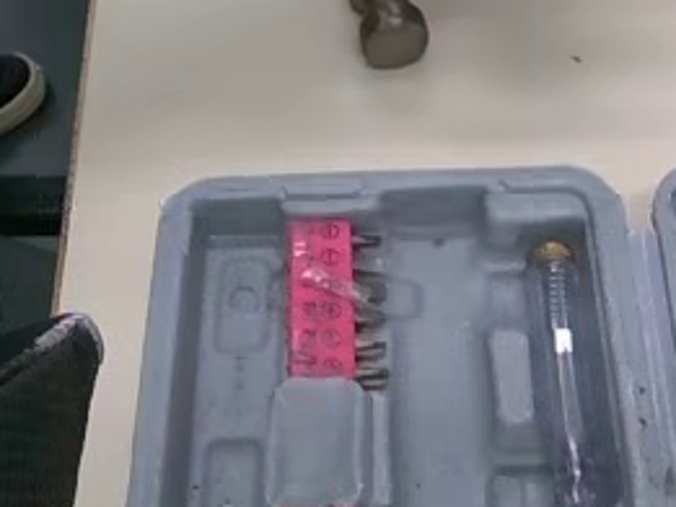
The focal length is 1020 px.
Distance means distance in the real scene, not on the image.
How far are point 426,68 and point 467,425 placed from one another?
4.63 inches

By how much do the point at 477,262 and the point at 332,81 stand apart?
0.263ft

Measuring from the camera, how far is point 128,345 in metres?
0.27

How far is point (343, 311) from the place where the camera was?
0.25 metres

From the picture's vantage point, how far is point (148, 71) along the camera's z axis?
12.59 inches

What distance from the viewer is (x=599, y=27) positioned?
0.31 meters

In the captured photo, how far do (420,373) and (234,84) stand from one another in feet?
0.38

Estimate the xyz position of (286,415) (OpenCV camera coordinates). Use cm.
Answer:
(-1.2, 3.8, 23.3)

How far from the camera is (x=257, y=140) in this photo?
11.85 inches

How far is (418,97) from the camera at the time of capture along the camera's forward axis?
0.30 m

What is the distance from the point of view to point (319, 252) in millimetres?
256

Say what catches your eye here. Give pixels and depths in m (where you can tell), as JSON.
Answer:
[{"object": "slim clear-handled screwdriver", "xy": [576, 485]}, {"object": "grey plastic tool case", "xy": [200, 435], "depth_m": 0.249}]

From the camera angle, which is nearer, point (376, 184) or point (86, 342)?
point (86, 342)

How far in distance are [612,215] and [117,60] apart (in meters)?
0.16

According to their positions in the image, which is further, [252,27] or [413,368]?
[252,27]

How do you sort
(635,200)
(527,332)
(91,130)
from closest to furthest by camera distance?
(527,332) < (635,200) < (91,130)

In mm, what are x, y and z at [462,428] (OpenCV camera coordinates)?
(30, 43, 244)

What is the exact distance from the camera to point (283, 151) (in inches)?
11.75
